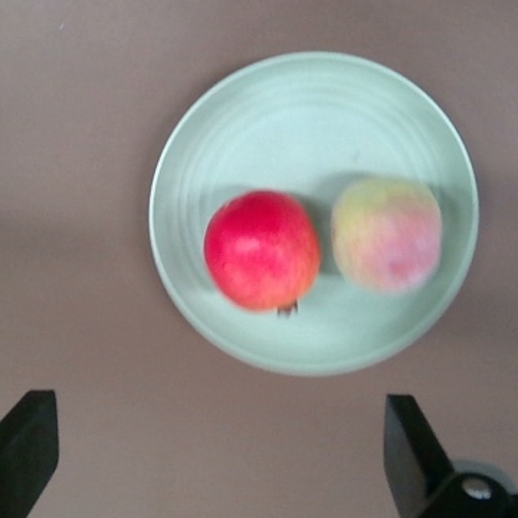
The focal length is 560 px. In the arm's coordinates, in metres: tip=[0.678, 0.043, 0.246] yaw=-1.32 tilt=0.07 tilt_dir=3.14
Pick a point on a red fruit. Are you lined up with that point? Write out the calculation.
Red fruit: at (261, 236)
Spot straight below the gripper: (246, 251)
Offset right in the picture ≈ 0.010 m
Offset up in the picture ≈ 0.009 m
Picture right, in the arm's axes = (cos(yaw), sin(yaw)) = (cos(-1.32), sin(-1.32)) = (0.248, -0.969)
Picture up, in the arm's axes = (-sin(yaw), cos(yaw)) = (0.969, 0.248)
Move = offset right × picture right + offset up × picture up = 0.010 × (0.248, -0.969) + 0.009 × (0.969, 0.248) = (0.011, -0.007) m
New position = tip + move = (0.678, 0.043) + (0.011, -0.007) = (0.689, 0.036) m
Distance to move = √(0.011² + (-0.007)²) = 0.013 m
Lined up (within 0.02 m)? 0.013 < 0.02, so yes
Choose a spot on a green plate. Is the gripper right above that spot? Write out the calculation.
Green plate: at (298, 123)
Spot straight below the gripper: (246, 251)
Offset right in the picture ≈ 0.035 m
Offset up in the picture ≈ 0.073 m
Picture right, in the arm's axes = (cos(yaw), sin(yaw)) = (cos(-1.32), sin(-1.32)) = (0.248, -0.969)
Picture up, in the arm's axes = (-sin(yaw), cos(yaw)) = (0.969, 0.248)
Move = offset right × picture right + offset up × picture up = 0.035 × (0.248, -0.969) + 0.073 × (0.969, 0.248) = (0.079, -0.016) m
New position = tip + move = (0.678, 0.043) + (0.079, -0.016) = (0.757, 0.027) m
Distance to move = √(0.079² + (-0.016)²) = 0.081 m
Lined up (within 0.02 m)? 0.081 ≥ 0.02, so no
